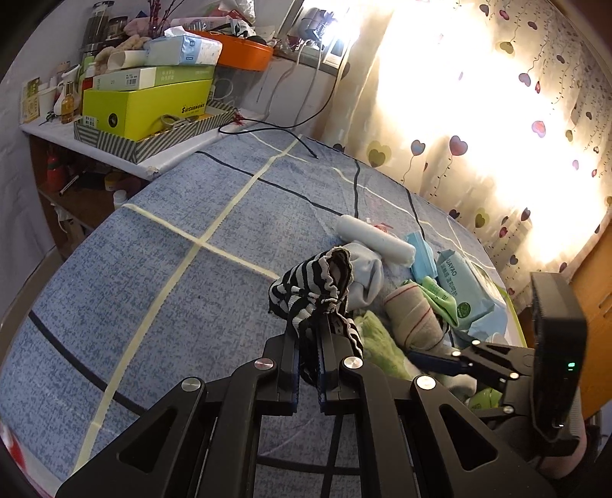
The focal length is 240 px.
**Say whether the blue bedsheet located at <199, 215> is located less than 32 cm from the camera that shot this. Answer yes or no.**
yes

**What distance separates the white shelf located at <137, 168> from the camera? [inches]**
Roughly 10.3 in from the viewpoint.

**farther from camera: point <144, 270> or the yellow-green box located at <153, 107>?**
The yellow-green box located at <153, 107> is further away.

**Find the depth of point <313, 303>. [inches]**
Looks like 4.0 in.

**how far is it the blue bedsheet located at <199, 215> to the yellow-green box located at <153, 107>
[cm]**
About 25.2 cm apart.

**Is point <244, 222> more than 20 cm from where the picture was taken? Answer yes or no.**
yes

